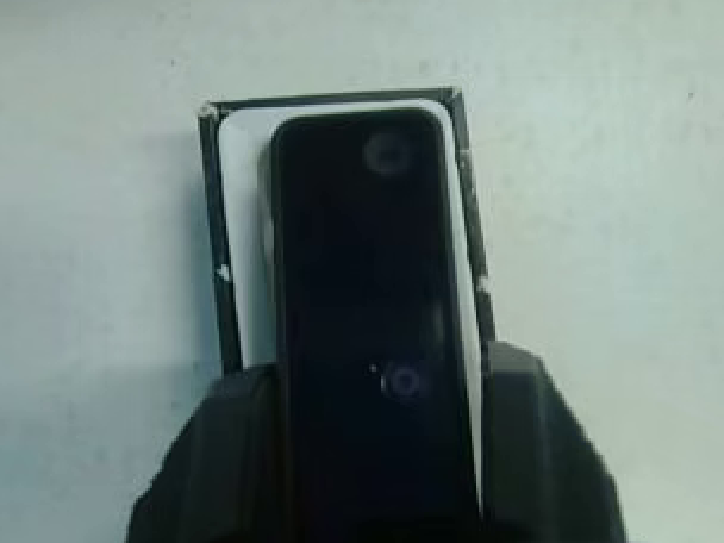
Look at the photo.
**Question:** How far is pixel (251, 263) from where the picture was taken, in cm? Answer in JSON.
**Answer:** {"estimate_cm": 12.9}

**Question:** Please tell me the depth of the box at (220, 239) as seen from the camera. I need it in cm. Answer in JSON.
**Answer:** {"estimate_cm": 13.1}

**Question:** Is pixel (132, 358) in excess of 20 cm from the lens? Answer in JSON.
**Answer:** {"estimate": false}

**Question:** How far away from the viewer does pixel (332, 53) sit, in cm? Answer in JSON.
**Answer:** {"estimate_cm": 16.7}

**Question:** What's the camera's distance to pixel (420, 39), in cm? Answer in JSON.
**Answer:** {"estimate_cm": 17.0}

